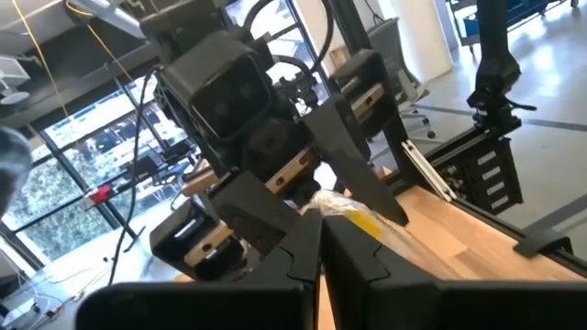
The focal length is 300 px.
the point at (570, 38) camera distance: 10.5 feet
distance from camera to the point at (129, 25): 10.6 feet
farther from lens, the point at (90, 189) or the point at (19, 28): The point at (90, 189)
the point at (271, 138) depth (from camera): 0.6 feet
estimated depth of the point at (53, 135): 13.6 feet
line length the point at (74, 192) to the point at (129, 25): 8.6 feet
